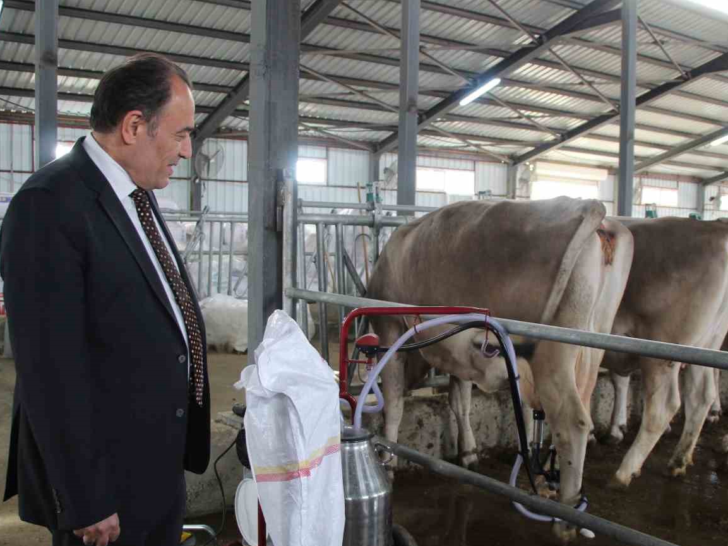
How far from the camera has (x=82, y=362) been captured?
149 centimetres

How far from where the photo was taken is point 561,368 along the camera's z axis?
136 inches

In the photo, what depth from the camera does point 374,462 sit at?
247 centimetres

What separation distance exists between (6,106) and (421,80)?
10.8 metres

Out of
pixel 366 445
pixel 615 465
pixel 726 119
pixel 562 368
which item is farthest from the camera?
pixel 726 119

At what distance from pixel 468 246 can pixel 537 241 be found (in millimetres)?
492

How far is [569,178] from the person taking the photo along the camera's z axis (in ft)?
85.2

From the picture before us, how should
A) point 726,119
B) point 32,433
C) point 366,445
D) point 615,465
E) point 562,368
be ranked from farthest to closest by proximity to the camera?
1. point 726,119
2. point 615,465
3. point 562,368
4. point 366,445
5. point 32,433

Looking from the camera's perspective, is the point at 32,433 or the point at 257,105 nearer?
the point at 32,433

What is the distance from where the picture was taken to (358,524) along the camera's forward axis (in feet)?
7.84

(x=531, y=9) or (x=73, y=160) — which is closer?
(x=73, y=160)

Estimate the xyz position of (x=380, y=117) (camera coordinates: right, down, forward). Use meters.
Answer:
(0.55, -4.92, 21.16)

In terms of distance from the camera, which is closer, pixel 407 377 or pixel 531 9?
pixel 407 377

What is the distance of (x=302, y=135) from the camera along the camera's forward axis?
21.5m

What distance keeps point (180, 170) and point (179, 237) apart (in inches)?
404

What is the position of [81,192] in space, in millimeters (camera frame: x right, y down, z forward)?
(-628, -178, 1546)

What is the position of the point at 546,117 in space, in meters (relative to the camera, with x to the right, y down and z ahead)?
(6.09, -5.19, 21.82)

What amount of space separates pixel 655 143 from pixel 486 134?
7056 mm

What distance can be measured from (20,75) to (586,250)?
55.1 ft

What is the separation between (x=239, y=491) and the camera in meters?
2.98

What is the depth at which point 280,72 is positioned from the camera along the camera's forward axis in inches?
151

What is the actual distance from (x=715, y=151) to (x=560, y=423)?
2730 cm

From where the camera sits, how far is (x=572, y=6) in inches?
589
